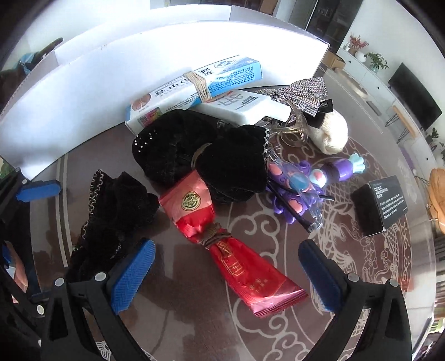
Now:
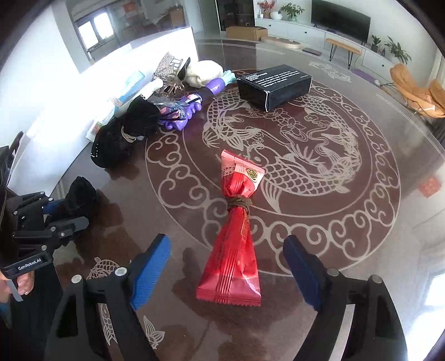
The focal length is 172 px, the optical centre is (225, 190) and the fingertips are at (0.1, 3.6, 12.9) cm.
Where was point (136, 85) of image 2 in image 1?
[241, 80]
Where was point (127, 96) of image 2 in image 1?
[222, 90]
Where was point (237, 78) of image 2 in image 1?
[368, 182]
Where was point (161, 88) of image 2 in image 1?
[282, 123]
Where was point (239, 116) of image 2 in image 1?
[344, 229]
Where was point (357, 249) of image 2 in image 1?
out of view
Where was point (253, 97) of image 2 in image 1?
[366, 214]
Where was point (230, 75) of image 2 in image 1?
[360, 165]
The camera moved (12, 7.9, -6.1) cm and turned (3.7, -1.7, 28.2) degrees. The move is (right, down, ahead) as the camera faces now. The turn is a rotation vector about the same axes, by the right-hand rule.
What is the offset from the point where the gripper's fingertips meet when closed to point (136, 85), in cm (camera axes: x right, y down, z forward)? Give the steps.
In image 1: (241, 80)
Lens distortion: too large to triangulate
Depth ~ 21.4 cm
Right of the camera ~ -14.6 cm
Down from the camera ~ -17.3 cm
Offset = (right, down, depth) - fingertips = (-14.6, -17.3, 21.4) - (0.1, 3.6, 12.9) = (-14.7, -20.9, 8.5) cm
Between the fingers? no
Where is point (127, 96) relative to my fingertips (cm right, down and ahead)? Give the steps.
In image 1: (222, 90)
Lens distortion: too large to triangulate
Depth ~ 21.0 cm
Right of the camera ~ -15.7 cm
Down from the camera ~ -15.2 cm
Offset = (right, down, depth) - fingertips = (-15.7, -15.2, 21.0) - (0.1, 3.6, 12.9) = (-15.8, -18.8, 8.1) cm
Between the fingers? no
